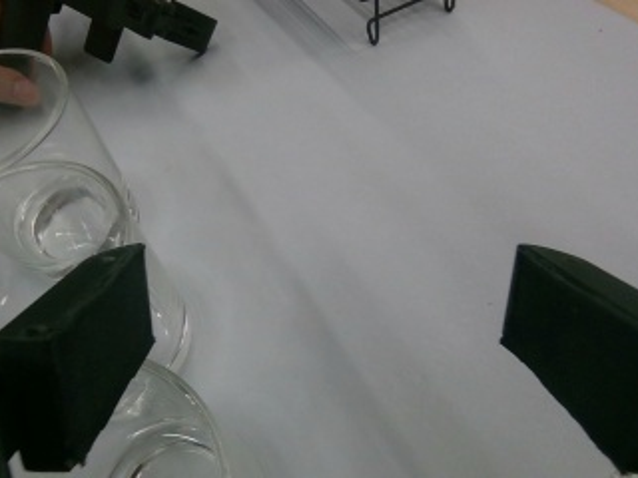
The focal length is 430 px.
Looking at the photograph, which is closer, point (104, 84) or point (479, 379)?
point (479, 379)

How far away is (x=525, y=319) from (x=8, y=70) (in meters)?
0.286

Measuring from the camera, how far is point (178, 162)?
9.75 inches

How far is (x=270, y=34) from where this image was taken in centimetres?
30.3

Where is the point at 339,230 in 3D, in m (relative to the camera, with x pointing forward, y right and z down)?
(0.219, 0.010, -0.005)

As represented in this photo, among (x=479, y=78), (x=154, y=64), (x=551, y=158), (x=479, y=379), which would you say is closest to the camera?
(x=479, y=379)

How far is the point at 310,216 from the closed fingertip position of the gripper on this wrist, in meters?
0.113

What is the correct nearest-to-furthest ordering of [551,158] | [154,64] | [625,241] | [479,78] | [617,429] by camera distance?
[617,429], [625,241], [551,158], [479,78], [154,64]

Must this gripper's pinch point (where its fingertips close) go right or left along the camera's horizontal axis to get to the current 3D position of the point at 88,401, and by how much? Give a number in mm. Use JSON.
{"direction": "left", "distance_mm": 40}

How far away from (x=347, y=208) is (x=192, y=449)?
13.2 cm

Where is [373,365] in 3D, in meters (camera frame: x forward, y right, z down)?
(0.185, 0.023, 0.054)

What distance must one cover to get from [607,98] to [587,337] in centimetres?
24.2

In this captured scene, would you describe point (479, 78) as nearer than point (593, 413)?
No

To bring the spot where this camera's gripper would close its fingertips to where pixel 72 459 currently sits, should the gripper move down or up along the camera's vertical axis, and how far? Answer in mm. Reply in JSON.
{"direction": "down", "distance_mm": 29}

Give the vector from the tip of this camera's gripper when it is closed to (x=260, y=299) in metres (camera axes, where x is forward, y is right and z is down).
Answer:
(0.089, -0.029, 0.022)

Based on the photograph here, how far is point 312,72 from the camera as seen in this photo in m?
0.280

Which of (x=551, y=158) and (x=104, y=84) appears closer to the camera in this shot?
(x=551, y=158)

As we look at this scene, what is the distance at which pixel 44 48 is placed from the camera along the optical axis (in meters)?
0.266

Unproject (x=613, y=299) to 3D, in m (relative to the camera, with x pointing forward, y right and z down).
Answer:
(0.067, 0.043, 0.009)

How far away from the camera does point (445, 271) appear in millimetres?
205

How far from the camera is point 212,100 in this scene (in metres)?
0.273

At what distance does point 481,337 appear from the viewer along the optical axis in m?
0.189

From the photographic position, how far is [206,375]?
18.5 cm

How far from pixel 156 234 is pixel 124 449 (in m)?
0.103

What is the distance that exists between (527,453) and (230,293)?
137 mm

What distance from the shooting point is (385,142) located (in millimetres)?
247

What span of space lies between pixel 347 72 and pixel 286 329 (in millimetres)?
173
